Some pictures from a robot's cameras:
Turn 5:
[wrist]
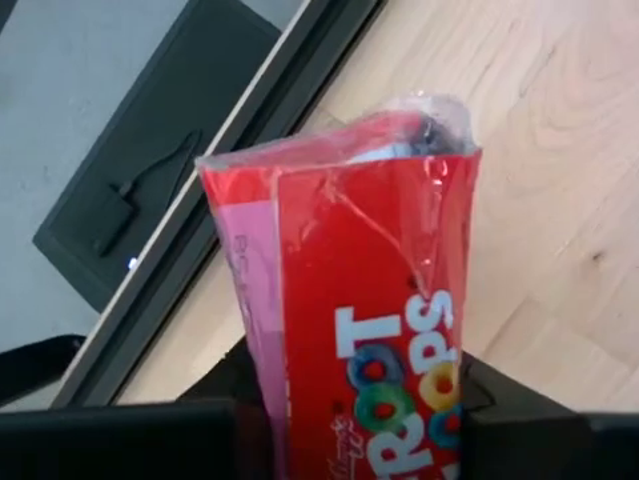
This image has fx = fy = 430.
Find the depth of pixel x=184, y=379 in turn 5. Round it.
19 centimetres.

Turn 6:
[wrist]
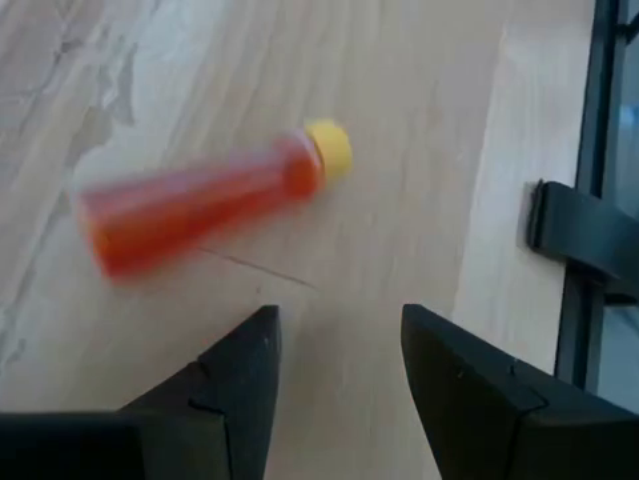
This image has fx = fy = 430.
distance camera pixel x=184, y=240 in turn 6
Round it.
11 centimetres.

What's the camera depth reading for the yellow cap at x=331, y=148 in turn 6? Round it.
12 centimetres.

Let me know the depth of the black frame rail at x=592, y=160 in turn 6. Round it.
18 centimetres.

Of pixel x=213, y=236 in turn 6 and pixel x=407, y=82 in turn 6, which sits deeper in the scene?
Pixel x=407, y=82 in turn 6.

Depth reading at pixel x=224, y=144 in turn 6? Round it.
11 centimetres.

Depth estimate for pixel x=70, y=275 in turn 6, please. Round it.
10 centimetres.

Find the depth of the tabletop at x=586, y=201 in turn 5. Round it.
16 centimetres.

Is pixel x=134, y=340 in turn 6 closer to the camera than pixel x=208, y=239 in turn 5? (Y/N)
Y.

